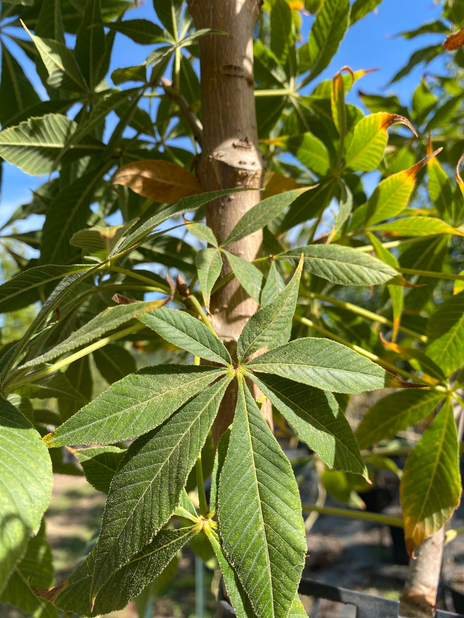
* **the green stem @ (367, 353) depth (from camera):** 44.2 cm
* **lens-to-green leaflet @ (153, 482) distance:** 33.8 cm
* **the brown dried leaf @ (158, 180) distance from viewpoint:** 49.0 cm
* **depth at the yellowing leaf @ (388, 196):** 49.3 cm
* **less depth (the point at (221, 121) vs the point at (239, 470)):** the point at (239, 470)
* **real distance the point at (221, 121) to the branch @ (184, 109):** 5.4 cm
